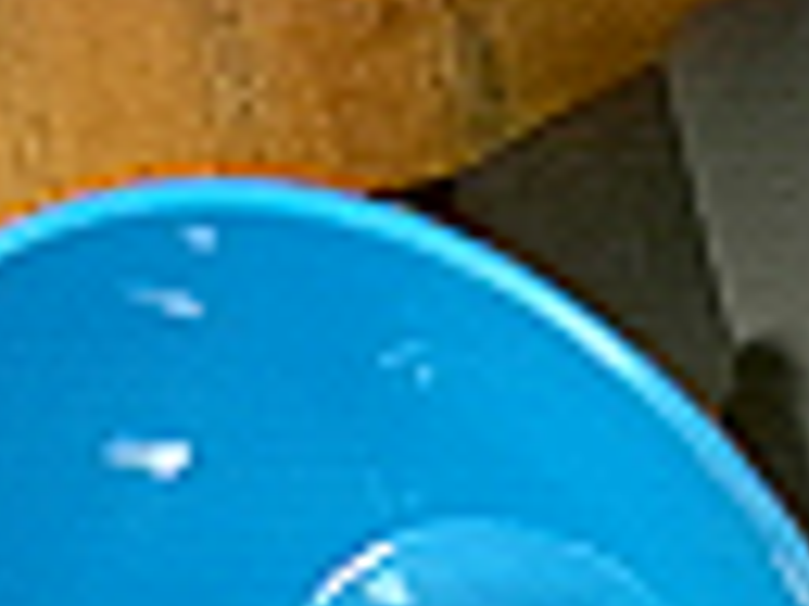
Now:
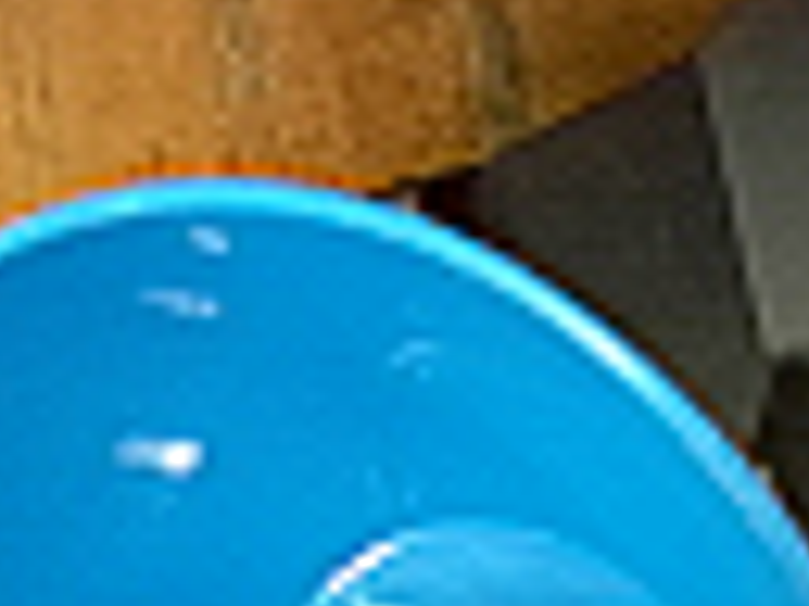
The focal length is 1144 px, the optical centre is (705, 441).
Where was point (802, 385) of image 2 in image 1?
[763, 369]
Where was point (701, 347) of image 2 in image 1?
[666, 334]
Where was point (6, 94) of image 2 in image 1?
[1, 122]
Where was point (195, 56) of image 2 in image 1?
[185, 81]
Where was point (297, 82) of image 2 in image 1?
[284, 103]
